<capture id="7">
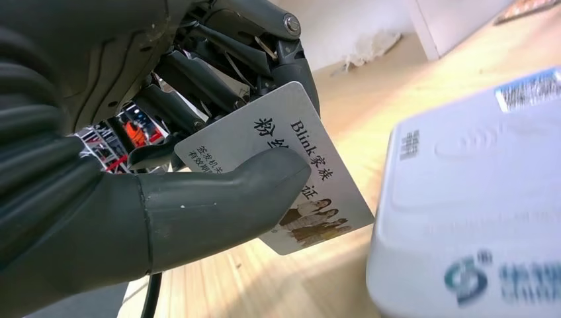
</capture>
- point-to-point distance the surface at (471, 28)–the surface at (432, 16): 5.7 centimetres
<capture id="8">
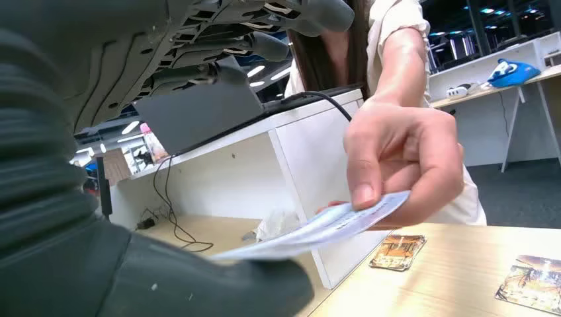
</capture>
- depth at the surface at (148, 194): 130.7 centimetres
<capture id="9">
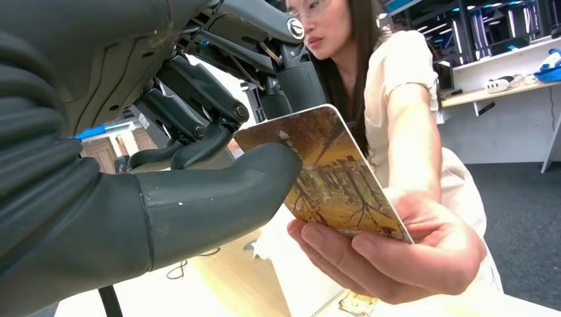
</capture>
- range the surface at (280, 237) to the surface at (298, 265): 5.6 centimetres
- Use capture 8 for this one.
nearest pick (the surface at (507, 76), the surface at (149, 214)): the surface at (149, 214)
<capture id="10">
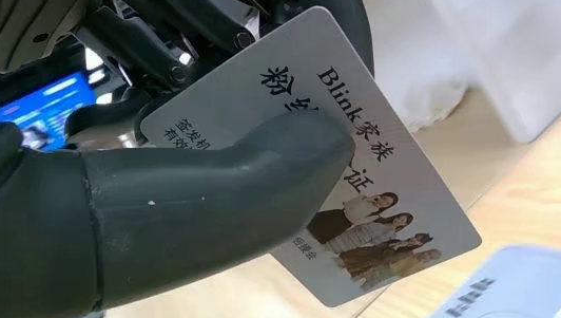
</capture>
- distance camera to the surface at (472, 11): 33.5 centimetres
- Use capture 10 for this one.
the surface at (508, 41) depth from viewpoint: 34.3 centimetres
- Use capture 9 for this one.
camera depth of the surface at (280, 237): 42.1 centimetres
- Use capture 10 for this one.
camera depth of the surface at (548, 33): 35.7 centimetres
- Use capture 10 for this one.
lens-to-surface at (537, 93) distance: 34.8 centimetres
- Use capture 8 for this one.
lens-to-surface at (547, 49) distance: 196.3 centimetres
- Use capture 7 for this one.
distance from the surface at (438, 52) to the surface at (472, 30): 5.4 centimetres
